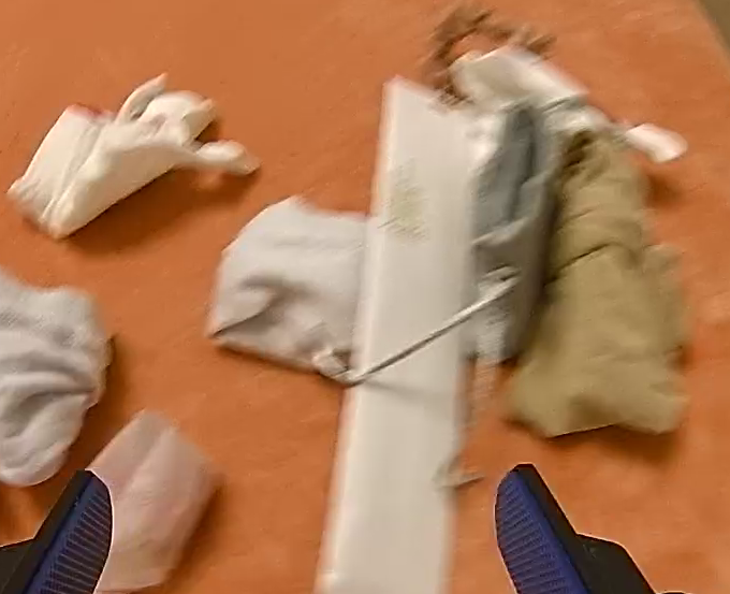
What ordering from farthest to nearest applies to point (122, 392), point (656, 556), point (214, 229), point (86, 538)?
point (214, 229)
point (122, 392)
point (656, 556)
point (86, 538)

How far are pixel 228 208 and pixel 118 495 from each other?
0.151 metres

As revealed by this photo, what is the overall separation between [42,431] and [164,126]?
167mm

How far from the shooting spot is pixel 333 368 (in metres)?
0.226

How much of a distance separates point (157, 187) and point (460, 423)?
0.185 meters

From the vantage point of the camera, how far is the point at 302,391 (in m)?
0.243

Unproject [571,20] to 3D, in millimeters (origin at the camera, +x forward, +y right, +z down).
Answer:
(376, 131, -171)

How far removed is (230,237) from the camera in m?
0.289

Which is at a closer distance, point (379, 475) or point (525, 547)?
point (525, 547)

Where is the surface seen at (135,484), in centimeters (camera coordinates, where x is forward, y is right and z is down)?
(18.8, -6.9, 5.7)

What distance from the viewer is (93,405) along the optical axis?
0.791ft

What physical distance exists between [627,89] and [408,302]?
0.673 feet

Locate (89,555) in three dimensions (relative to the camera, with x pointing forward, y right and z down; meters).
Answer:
(0.099, -0.046, 0.044)

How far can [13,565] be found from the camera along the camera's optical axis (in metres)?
0.082

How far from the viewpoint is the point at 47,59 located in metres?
0.388

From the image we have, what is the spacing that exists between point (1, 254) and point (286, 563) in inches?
8.07

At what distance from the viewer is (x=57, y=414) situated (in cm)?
20.8

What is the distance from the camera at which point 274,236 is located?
244mm

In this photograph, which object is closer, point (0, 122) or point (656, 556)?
point (656, 556)

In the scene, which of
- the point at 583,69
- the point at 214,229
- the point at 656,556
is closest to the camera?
the point at 656,556

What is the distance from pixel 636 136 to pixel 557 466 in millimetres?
150

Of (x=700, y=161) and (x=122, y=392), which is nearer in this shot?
(x=122, y=392)

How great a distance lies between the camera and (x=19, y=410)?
0.199 m
